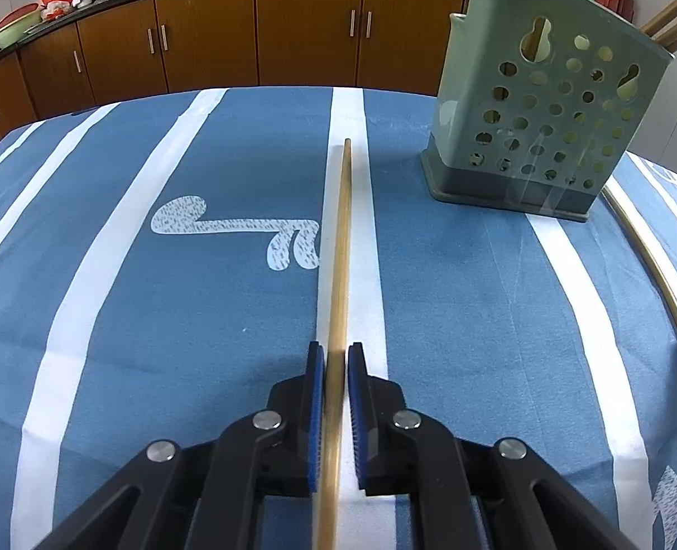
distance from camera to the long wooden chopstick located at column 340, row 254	16.1 cm
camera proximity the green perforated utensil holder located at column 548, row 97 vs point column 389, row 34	the green perforated utensil holder located at column 548, row 97
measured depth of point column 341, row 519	9.4 cm
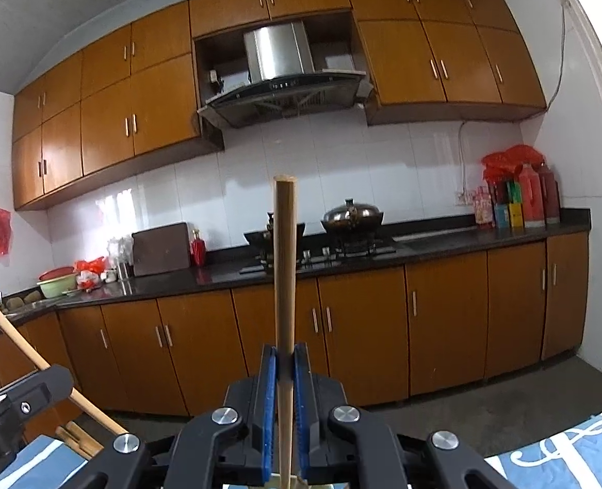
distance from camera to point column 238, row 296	136.4 cm
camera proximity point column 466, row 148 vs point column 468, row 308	point column 468, row 308
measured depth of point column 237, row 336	137.9 cm
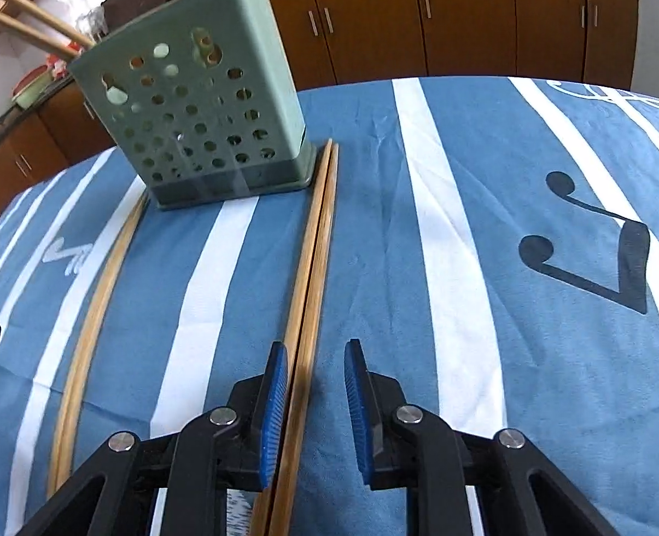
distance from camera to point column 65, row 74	128.3 cm
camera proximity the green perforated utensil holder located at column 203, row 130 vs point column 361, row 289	point column 361, row 289
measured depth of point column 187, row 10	12.2 cm
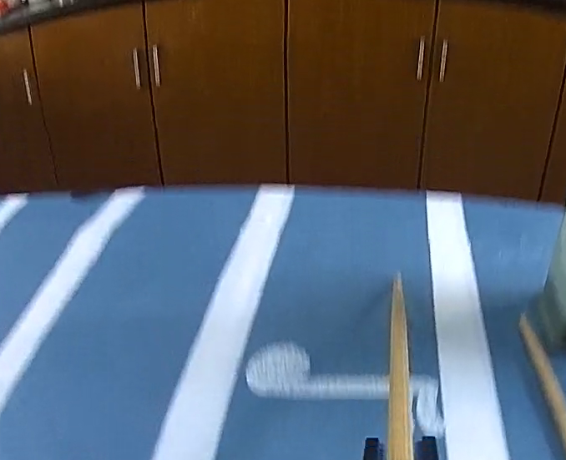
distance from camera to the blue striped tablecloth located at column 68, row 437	22.5 cm
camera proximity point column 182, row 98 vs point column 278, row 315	point column 278, row 315
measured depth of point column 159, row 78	137.3 cm
